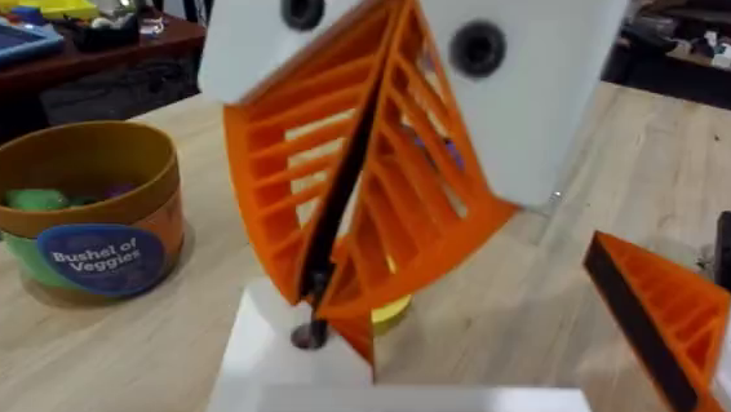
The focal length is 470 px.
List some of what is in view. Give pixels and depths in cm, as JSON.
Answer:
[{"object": "bare white holder", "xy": [271, 373], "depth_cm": 12.0}, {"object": "bucket", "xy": [78, 209], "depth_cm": 31.3}]

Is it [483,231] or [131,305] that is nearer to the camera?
[483,231]

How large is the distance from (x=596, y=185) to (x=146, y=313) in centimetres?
50.0

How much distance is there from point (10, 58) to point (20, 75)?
0.07 metres

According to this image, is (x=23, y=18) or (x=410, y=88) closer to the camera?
(x=410, y=88)

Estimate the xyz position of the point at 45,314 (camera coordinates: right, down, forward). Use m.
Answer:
(-0.250, 0.085, 0.368)

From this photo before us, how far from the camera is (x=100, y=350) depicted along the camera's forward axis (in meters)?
0.34

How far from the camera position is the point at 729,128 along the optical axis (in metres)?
0.73

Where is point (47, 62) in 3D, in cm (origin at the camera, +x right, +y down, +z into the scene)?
(-77.6, -34.9, 116.7)

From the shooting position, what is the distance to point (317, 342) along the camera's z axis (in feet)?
0.44

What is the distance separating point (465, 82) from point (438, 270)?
4.9cm

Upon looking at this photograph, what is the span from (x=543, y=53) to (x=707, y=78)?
6.556 feet

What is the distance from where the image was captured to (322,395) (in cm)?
9.8

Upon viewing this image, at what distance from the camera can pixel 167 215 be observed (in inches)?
14.66

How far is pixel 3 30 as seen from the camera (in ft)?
4.12

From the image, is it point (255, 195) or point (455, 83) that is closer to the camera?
point (455, 83)

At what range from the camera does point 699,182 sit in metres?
0.58

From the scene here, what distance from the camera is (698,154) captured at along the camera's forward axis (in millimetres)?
649
